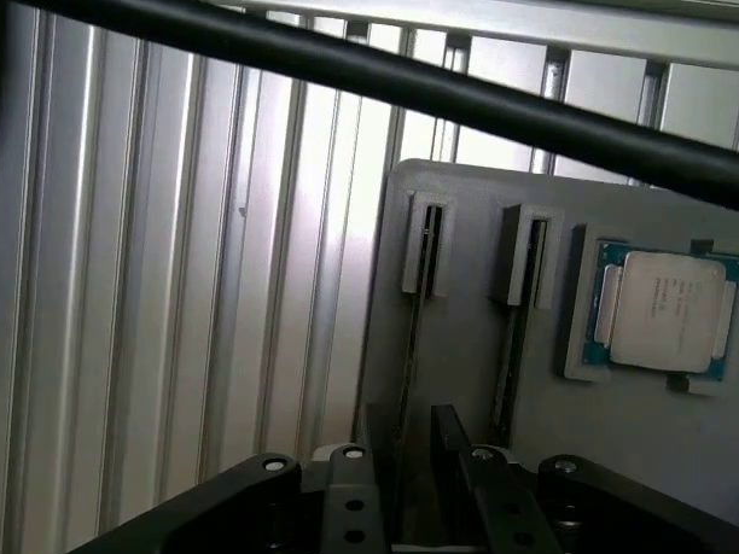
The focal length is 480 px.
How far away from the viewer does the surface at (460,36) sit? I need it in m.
0.189
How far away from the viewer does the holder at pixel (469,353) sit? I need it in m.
0.186
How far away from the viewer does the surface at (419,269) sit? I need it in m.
0.163
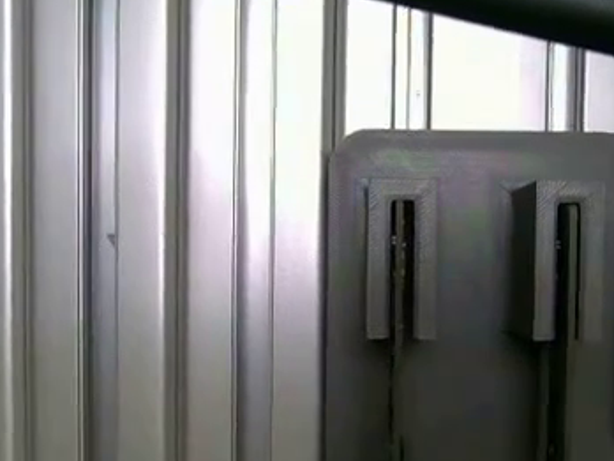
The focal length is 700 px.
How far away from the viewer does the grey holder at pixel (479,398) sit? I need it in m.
0.168
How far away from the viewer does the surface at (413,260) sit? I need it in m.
0.149
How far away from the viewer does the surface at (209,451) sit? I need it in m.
0.180
